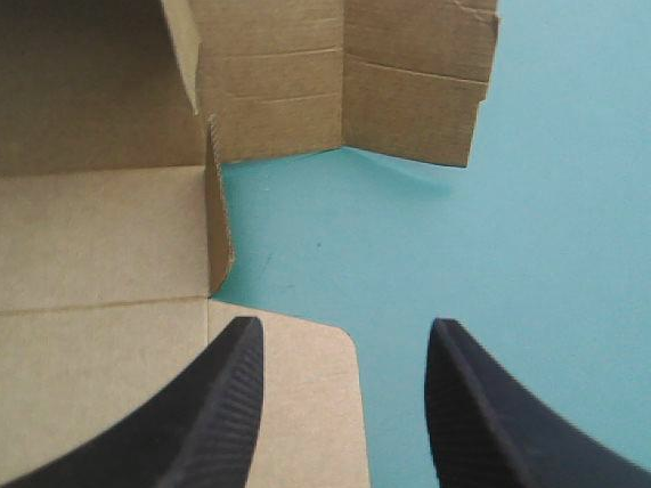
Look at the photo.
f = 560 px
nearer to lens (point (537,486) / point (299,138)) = point (537,486)
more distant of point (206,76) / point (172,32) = point (206,76)
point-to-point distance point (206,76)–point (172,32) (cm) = 10.1
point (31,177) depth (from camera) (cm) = 40.9
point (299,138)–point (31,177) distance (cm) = 19.3
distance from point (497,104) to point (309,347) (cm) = 25.6
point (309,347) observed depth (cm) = 38.2
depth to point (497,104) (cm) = 46.4
